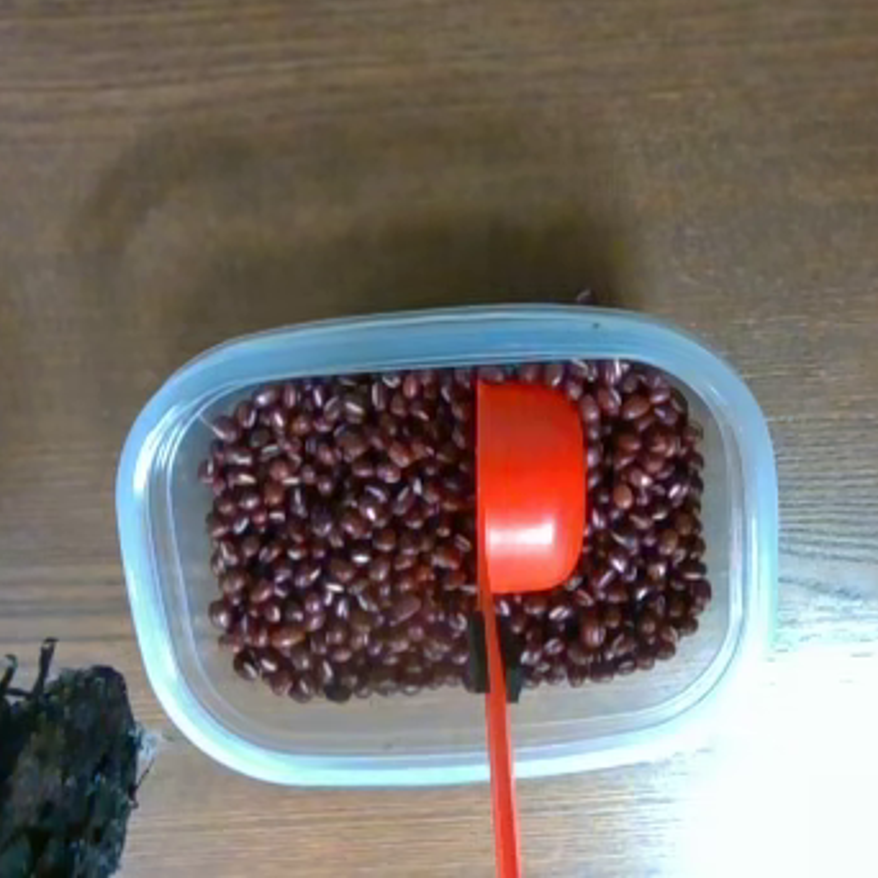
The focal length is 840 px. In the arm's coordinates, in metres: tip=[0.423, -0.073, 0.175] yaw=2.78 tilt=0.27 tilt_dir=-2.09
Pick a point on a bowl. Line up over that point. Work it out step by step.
Bowl: at (406, 738)
Spot straight below the gripper: (526, 484)
Error right in the picture ~ -0.031 m
Error up in the picture ~ -0.071 m
Picture right, in the arm's axes = (cos(yaw), sin(yaw)) = (cos(2.78), sin(2.78)) = (-0.935, 0.354)
Picture up, in the arm's axes = (-sin(yaw), cos(yaw)) = (-0.354, -0.935)
Move = error right * picture right + error up * picture up = -0.031 * (-0.935, 0.354) + (-0.071) * (-0.354, -0.935) = (0.054, 0.055) m
New position = tip + move = (0.423, -0.073) + (0.054, 0.055) = (0.477, -0.018) m
Distance to move = sqrt(0.054**2 + 0.055**2) = 0.077 m
Already lined up (within 0.02 m)? 0.077 >= 0.02, so no
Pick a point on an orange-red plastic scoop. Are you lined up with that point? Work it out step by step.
Orange-red plastic scoop: at (532, 442)
Spot straight below the gripper: (526, 484)
Error right in the picture ~ 0.002 m
Error up in the picture ~ 0.009 m
Picture right, in the arm's axes = (cos(yaw), sin(yaw)) = (cos(2.78), sin(2.78)) = (-0.935, 0.354)
Picture up, in the arm's axes = (-sin(yaw), cos(yaw)) = (-0.354, -0.935)
Move = error right * picture right + error up * picture up = 0.002 * (-0.935, 0.354) + 0.009 * (-0.354, -0.935) = (-0.005, -0.008) m
New position = tip + move = (0.423, -0.073) + (-0.005, -0.008) = (0.418, -0.081) m
Distance to move = sqrt((-0.005)**2 + (-0.008)**2) = 0.009 m
Lined up (within 0.02 m)? 0.009 < 0.02, so yes
